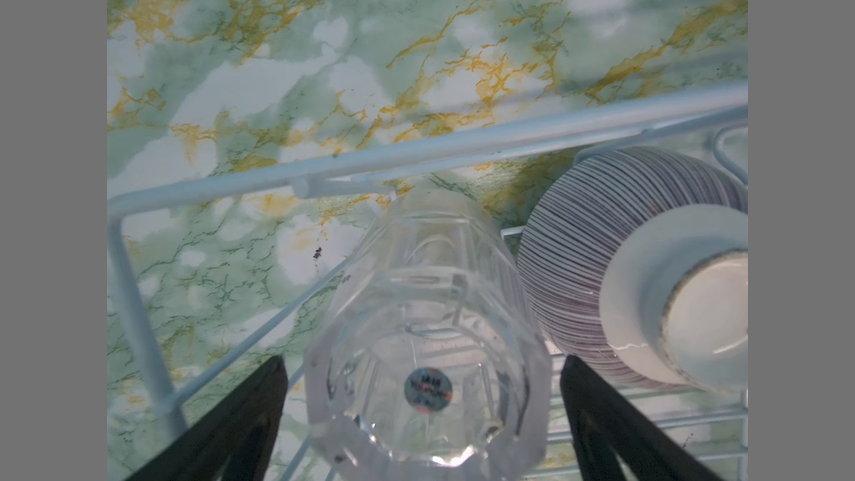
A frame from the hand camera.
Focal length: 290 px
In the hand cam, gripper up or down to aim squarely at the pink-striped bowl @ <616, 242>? up
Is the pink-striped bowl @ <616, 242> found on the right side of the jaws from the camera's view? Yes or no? yes
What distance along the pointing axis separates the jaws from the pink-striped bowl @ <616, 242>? around 3.4 cm
